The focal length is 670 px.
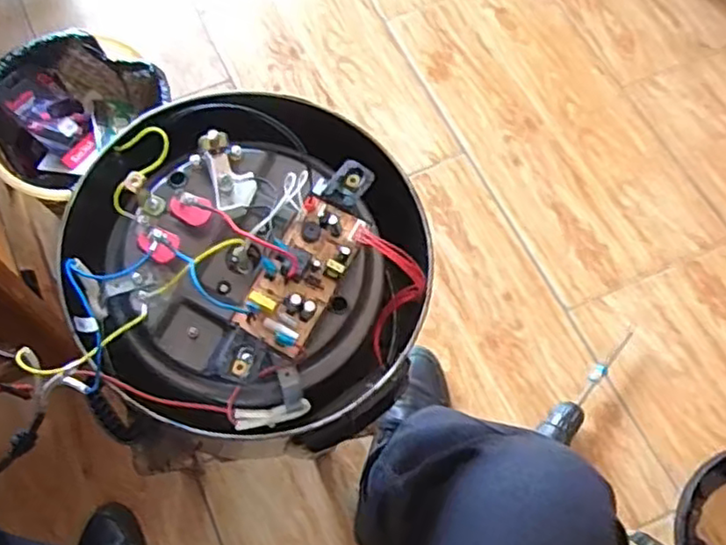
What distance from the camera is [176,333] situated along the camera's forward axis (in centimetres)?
46.6

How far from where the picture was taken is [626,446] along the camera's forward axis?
3.320 ft

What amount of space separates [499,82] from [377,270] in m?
0.81

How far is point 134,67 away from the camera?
0.88 meters

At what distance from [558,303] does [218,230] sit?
71.4 centimetres

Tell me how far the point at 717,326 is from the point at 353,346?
80.4 cm

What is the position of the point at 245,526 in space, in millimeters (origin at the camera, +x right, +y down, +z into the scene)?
(-166, 354, 907)

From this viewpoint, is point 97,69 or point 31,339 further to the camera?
point 97,69

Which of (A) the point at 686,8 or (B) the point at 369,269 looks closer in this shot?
(B) the point at 369,269

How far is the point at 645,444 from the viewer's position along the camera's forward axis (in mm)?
1016

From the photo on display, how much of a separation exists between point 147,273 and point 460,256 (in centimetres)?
67.8

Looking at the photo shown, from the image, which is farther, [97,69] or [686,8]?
[686,8]

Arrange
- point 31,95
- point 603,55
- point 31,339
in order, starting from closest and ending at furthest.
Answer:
1. point 31,339
2. point 31,95
3. point 603,55

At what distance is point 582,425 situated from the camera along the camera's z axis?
3.305ft

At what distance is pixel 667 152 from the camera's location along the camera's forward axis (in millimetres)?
1208

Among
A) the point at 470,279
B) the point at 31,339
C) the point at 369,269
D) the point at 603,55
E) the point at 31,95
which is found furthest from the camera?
the point at 603,55

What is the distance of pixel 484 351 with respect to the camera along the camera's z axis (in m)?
1.04

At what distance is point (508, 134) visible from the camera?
1188 millimetres

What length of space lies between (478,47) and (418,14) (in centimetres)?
12.5

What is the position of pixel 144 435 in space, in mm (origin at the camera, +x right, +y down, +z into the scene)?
(-198, 147, 573)

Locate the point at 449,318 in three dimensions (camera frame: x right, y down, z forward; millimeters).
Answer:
(120, 70, 1043)

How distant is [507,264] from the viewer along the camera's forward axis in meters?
1.10

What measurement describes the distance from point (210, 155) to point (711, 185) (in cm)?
95.8
